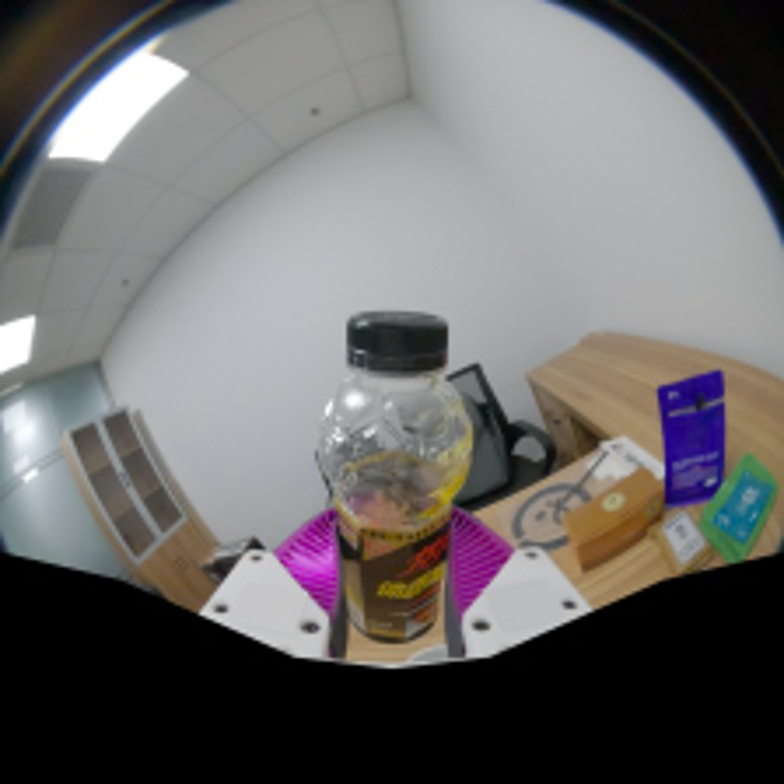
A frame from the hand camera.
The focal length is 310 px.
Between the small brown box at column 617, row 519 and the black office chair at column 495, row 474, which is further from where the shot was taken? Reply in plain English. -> It would be the black office chair.
